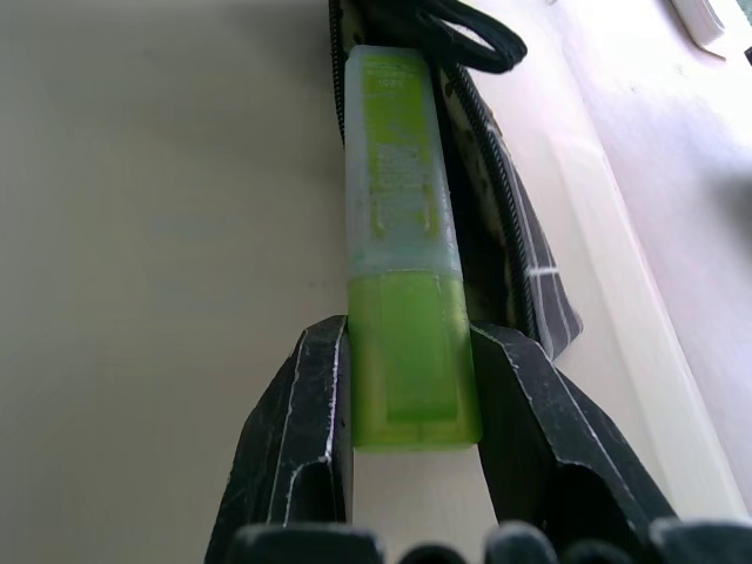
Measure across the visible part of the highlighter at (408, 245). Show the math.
Actual size ≈ 2.4 cm
Edge pixels: (348, 249), (455, 243)
Size in pixels = √((455 - 348)² + (249 - 243)²) = 107 px
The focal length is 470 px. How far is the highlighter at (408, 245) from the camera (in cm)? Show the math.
Distance = focal length × actual size / size in pixels = 470 × 2.4 / 107 = 10.5 cm
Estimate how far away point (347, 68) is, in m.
0.13
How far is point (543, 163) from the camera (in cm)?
27.7
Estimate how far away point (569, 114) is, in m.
0.32
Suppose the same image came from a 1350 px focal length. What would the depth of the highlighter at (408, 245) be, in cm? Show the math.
Distance = focal length × actual size / size in pixels = 1350 × 2.4 / 107 = 30.3 cm
